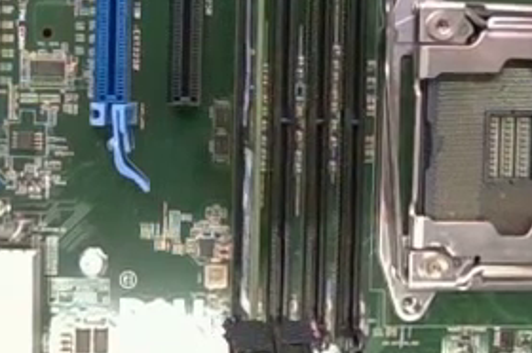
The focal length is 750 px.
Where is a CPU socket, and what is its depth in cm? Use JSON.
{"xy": [513, 177], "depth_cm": 22.1}
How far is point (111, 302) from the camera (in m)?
0.219
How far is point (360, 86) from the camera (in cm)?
21.9
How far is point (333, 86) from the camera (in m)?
0.219
